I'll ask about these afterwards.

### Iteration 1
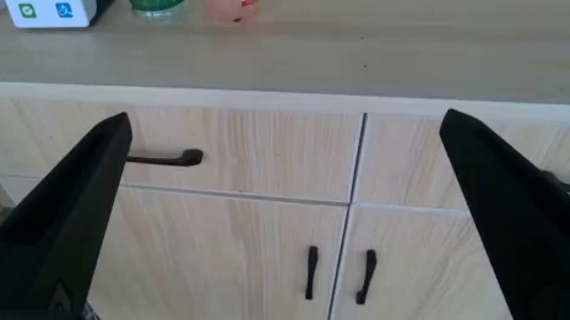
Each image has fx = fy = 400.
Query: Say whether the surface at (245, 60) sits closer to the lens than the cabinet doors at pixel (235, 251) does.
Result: Yes.

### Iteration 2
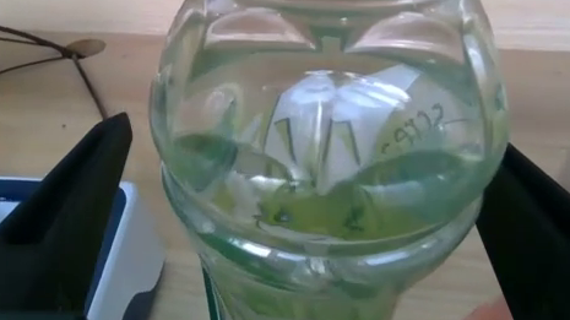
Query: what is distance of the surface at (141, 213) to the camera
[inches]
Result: 7.7 inches.
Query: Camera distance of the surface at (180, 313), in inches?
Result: 8.6 inches.
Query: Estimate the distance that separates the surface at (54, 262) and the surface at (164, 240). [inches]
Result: 7.2 inches.
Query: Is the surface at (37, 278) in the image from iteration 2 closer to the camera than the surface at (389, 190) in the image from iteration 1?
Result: Yes.
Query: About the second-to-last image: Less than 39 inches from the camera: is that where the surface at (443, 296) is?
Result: Yes.
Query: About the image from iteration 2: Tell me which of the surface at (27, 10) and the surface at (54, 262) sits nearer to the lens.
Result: The surface at (54, 262).
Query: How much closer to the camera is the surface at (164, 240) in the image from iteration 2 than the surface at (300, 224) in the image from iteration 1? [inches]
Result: 10.9 inches.
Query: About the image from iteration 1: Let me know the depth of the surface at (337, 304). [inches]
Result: 28.1 inches.
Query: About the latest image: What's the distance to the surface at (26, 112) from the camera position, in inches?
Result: 13.8 inches.
